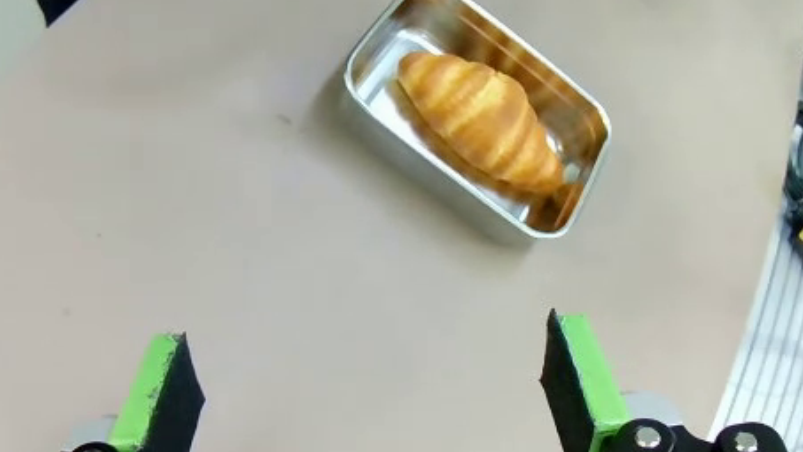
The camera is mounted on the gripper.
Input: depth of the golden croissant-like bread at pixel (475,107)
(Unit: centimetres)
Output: 43.8 centimetres
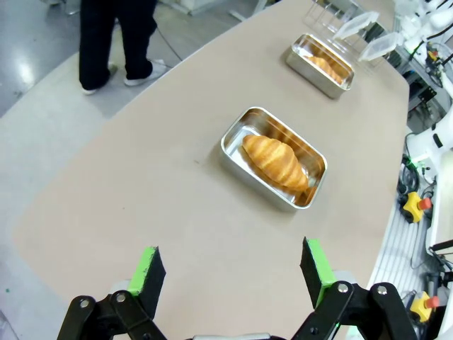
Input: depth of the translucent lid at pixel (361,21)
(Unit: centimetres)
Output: 63.1 centimetres
